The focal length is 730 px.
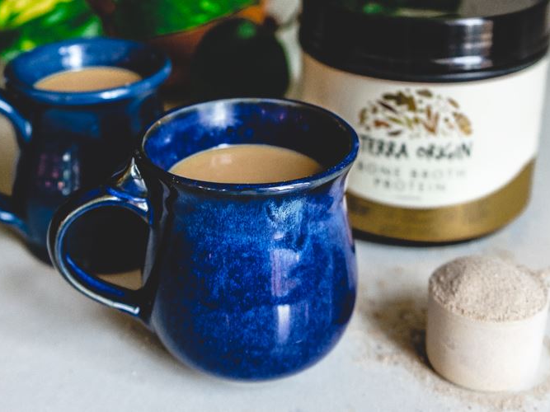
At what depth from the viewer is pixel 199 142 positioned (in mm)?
423

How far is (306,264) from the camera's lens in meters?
0.37

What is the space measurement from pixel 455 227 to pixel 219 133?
0.64 feet

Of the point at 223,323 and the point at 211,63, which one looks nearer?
the point at 223,323

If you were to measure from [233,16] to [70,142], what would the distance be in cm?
29

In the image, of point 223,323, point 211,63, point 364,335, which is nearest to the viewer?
point 223,323

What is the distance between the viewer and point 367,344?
1.48 feet

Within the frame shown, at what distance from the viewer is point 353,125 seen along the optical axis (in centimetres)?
50

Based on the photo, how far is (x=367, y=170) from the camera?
1.67 feet

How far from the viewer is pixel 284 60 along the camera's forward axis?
672 mm

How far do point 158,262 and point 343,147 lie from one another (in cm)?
12

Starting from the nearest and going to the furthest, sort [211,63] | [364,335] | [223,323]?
[223,323] < [364,335] < [211,63]

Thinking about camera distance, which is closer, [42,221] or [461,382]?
[461,382]

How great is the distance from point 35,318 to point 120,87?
0.16 metres

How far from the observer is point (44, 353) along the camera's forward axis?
1.44ft

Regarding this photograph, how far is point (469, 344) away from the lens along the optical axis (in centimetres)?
39

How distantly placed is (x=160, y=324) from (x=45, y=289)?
144 mm

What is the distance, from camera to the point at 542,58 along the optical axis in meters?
0.50

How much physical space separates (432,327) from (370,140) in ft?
0.47

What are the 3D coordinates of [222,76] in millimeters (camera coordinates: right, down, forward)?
(-47, -115, 644)

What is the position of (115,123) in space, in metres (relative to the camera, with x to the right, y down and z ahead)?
(-0.10, -0.05, 0.47)

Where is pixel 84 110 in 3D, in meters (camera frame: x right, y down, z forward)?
(-0.12, -0.06, 0.46)

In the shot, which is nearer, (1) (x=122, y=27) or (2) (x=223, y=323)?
(2) (x=223, y=323)
